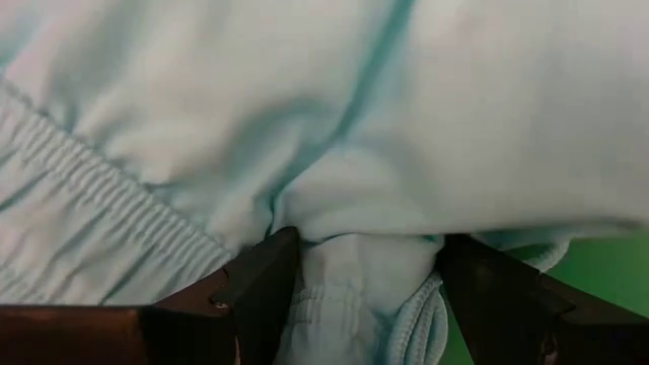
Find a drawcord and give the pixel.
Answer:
(412,324)

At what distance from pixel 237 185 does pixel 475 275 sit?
0.247 feet

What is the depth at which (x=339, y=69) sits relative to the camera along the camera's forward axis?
10.6cm

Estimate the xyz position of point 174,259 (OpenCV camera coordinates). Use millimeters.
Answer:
(-49, 24, 106)

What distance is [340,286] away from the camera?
95 mm

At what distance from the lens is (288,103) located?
0.107 meters

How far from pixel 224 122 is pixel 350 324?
0.242 ft

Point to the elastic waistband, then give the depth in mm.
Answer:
[91, 219], 107 mm

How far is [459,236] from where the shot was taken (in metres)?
0.095

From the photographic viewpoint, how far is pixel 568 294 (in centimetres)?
6.2

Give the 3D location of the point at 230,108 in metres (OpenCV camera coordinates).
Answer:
(-0.032, -0.025, 0.107)

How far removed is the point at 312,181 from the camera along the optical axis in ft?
0.337

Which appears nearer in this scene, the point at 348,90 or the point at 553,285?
the point at 553,285

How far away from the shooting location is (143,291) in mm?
106

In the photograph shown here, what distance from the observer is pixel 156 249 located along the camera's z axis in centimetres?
10.6

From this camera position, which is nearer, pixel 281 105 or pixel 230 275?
pixel 230 275

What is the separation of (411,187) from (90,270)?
10.7cm

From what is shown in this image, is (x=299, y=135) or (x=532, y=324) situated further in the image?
(x=299, y=135)

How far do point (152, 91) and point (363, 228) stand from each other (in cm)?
8.3
